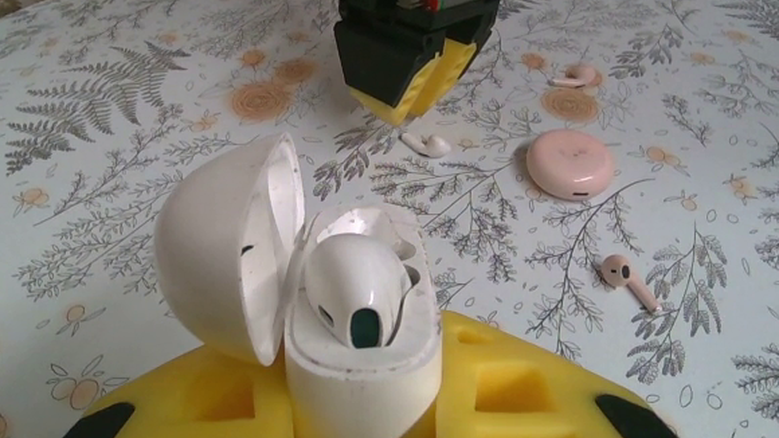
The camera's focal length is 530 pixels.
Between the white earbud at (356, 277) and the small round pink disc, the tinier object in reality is the white earbud.
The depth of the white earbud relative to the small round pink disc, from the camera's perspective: closer.
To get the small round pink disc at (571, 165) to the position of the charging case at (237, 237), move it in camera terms 14.0cm left, 0.2cm down and 23.2cm back.
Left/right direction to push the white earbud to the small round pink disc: right.
